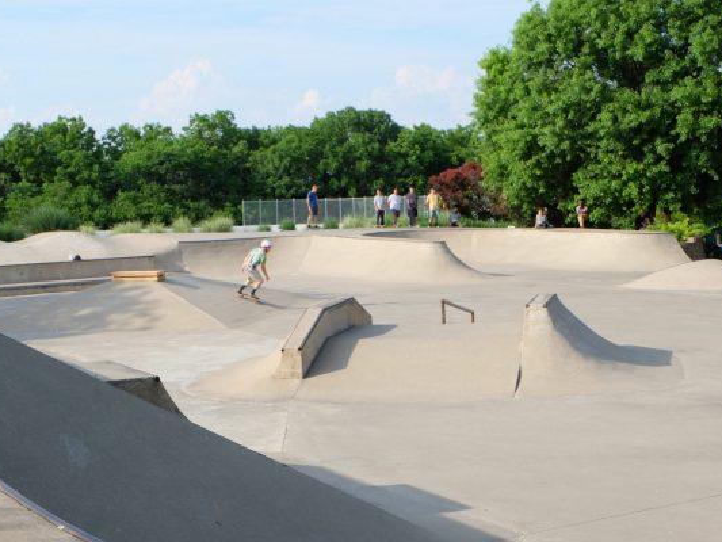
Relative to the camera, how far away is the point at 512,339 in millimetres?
11437

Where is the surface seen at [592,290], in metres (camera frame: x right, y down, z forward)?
(4.80, 0.41, 21.42)

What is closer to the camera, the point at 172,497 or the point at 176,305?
the point at 172,497

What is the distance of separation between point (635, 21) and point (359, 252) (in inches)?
424

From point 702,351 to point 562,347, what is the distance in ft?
9.31

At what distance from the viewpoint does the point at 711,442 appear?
27.8ft

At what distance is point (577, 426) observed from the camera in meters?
9.10

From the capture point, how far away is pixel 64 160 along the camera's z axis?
49858mm

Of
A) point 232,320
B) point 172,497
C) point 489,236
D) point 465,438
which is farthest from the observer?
point 489,236

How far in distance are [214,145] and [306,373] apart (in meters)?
46.6

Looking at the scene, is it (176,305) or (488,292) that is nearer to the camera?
(176,305)

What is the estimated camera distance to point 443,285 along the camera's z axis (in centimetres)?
2254

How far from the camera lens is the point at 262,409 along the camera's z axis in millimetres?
10005

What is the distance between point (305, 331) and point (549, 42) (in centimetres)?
2164

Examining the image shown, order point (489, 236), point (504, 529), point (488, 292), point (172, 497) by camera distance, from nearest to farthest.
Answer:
point (172, 497)
point (504, 529)
point (488, 292)
point (489, 236)

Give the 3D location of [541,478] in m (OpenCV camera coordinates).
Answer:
(1.30, 1.51, 7.48)

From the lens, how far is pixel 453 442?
28.2 ft

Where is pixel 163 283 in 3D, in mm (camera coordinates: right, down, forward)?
(-3367, 219, 17351)

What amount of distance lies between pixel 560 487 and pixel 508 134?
24387 mm

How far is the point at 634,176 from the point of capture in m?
28.8

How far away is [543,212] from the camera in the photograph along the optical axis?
106ft

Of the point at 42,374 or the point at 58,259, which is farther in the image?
the point at 58,259

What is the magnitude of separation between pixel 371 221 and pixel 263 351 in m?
22.7
